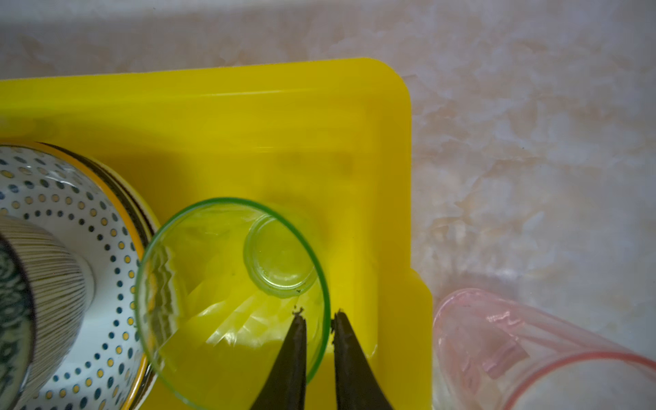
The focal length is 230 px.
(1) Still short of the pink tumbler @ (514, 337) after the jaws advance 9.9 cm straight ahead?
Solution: no
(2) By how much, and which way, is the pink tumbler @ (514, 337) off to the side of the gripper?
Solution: Roughly 15 cm to the right for the pink tumbler @ (514, 337).
